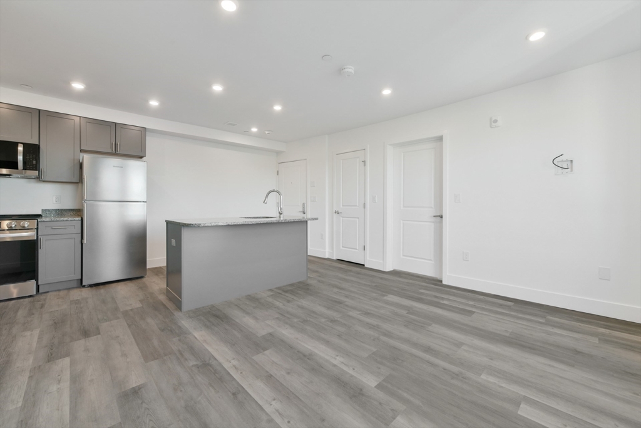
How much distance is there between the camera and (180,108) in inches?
156

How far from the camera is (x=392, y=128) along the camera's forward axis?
177 inches

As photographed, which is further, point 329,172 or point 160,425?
point 329,172

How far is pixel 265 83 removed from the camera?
3.19m

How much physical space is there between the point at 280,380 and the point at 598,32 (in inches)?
148

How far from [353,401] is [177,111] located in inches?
176

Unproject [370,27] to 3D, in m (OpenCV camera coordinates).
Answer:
(0.41, -1.54, 2.17)

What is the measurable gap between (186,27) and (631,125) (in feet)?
14.0

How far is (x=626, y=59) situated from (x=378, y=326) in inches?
141

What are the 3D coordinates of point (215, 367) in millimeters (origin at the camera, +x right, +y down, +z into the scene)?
(-728, 1058, 1802)

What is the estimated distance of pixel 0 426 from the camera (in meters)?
1.31

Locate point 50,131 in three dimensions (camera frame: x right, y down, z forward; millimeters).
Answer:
(-3644, -1115, 3523)

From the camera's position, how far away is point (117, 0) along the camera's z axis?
1.88 metres

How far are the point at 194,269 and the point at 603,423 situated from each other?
326 centimetres

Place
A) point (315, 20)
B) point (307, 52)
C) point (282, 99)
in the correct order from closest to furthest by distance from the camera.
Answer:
point (315, 20), point (307, 52), point (282, 99)

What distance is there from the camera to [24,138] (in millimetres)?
3346

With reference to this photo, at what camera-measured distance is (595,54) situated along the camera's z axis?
2586mm

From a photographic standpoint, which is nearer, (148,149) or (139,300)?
(139,300)

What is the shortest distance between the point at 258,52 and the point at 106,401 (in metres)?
2.90

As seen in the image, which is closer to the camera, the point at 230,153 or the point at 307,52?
the point at 307,52

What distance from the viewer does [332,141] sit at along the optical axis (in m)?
5.52

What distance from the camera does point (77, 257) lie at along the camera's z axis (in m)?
3.54

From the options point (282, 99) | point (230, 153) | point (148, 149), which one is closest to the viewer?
point (282, 99)
